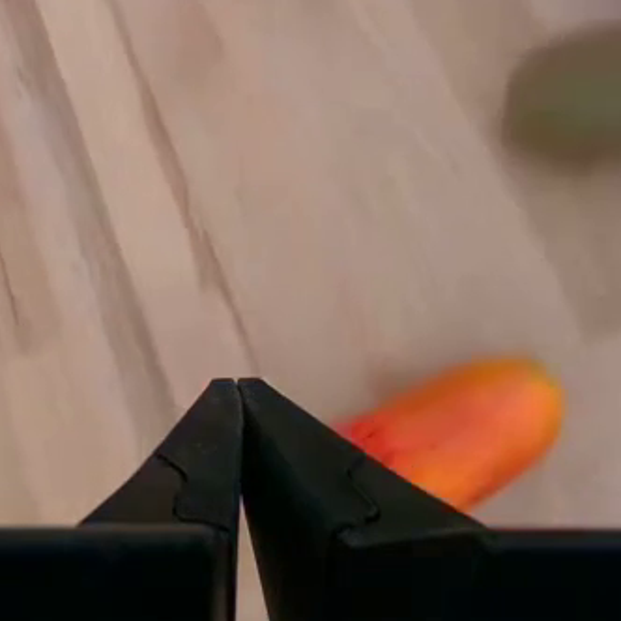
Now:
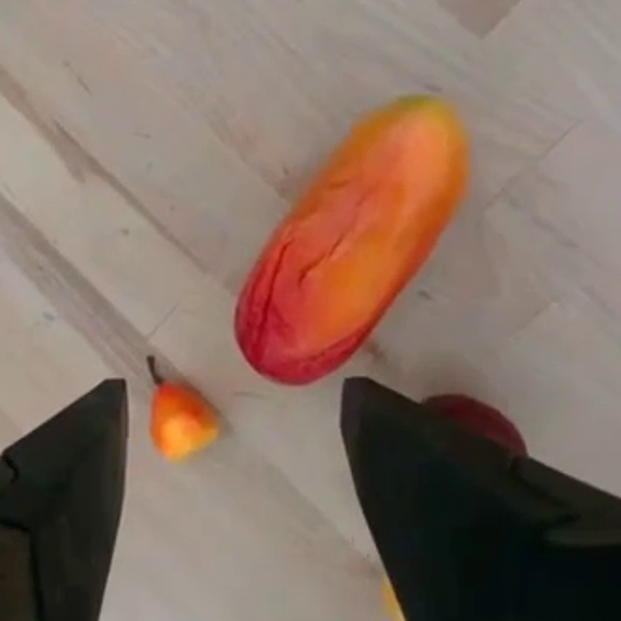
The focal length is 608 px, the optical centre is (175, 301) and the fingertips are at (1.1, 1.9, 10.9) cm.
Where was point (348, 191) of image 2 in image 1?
[450, 413]
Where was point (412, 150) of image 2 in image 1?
[516, 407]
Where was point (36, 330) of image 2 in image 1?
[93, 393]
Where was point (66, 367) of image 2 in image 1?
[105, 443]
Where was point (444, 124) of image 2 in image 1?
[549, 399]
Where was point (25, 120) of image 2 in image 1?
[178, 215]
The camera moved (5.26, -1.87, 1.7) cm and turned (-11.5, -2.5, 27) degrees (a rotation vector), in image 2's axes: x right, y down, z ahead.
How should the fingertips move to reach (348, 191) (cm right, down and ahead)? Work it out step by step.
In image 1: (450, 413)
Lens distortion: small
Without the rotation = (450, 413) rotated by (11.5, 2.5, -27) degrees = (476, 149)
Parallax in x = 476 - 348 = 128 px
Pixels from centre = 476 - 175 = 301 px
Depth = (focal length · move right - pixels from centre · move ahead) / parallax = (608 · 5.26 - 301 · 1.7) / 128 = (3198.08 - 511.7) / 128 = 2686.38 / 128 = 21.0 cm
Right of the camera = (x - centre x) · depth / focal length = (348 - 175) · 21.0 / 608 = 6.0 cm
Down from the camera = (y - centre y) · depth / focal length = (191 - 301) · 21.0 / 608 = -3.8 cm
From the fingertips = (right, down, depth) - fingertips = (6.0, -3.8, 21.0) - (1.1, 1.9, 10.9) = (4.9, -5.7, 10.1) cm
Would the fingertips close on that exact spot? no
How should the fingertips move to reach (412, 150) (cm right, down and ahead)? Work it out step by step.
In image 1: (516, 407)
Lens distortion: small
Without the rotation = (516, 407) rotated by (11.5, 2.5, -27) degrees = (538, 111)
Parallax in x = 538 - 412 = 126 px
Pixels from centre = 538 - 175 = 363 px
Depth = (focal length · move right - pixels from centre · move ahead) / parallax = (608 · 5.26 - 363 · 1.7) / 126 = (3198.08 - 617.1) / 126 = 2580.98 / 126 = 20.5 cm
Right of the camera = (x - centre x) · depth / focal length = (412 - 175) · 20.5 / 608 = 8.0 cm
Down from the camera = (y - centre y) · depth / focal length = (150 - 301) · 20.5 / 608 = -5.1 cm
From the fingertips = (right, down, depth) - fingertips = (8.0, -5.1, 20.5) - (1.1, 1.9, 10.9) = (6.9, -7.0, 9.6) cm
Would the fingertips close on that exact spot? no
